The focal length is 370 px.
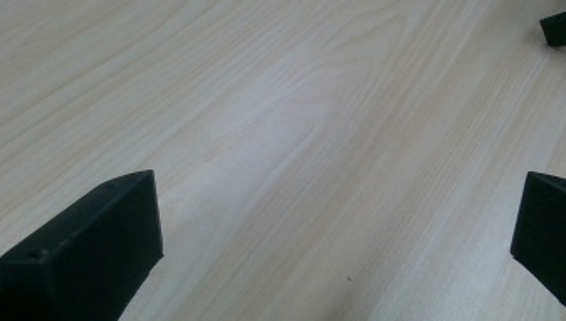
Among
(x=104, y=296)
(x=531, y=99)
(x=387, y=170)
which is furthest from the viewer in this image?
(x=531, y=99)

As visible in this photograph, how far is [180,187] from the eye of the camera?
19.9 cm

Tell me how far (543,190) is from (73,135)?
0.226m

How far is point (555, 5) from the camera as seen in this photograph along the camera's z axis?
11.08 inches

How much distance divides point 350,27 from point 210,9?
10.4 centimetres

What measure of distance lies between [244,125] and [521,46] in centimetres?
21.3

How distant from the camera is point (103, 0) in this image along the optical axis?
0.904 ft

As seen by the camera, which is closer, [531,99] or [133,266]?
[133,266]

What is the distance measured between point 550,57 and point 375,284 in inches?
8.46

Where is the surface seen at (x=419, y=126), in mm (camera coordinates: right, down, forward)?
(84, -21, 220)

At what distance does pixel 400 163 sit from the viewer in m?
0.207

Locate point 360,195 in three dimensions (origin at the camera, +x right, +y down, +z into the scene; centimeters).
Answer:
(4.2, 1.9, 19.6)

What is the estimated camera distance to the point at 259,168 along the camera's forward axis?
8.05 inches

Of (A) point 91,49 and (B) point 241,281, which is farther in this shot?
(A) point 91,49

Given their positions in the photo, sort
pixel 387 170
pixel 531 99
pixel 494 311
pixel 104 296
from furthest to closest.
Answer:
pixel 531 99, pixel 387 170, pixel 494 311, pixel 104 296

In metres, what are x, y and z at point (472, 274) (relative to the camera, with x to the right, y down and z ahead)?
(0.094, 0.057, 0.175)

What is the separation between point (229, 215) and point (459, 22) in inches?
8.90

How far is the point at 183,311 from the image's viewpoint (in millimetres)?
168

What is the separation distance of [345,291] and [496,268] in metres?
0.078

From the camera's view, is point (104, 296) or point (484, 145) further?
point (484, 145)

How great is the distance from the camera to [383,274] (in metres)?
0.176

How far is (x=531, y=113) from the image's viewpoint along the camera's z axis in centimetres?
22.6

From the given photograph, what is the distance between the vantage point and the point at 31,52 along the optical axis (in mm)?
248
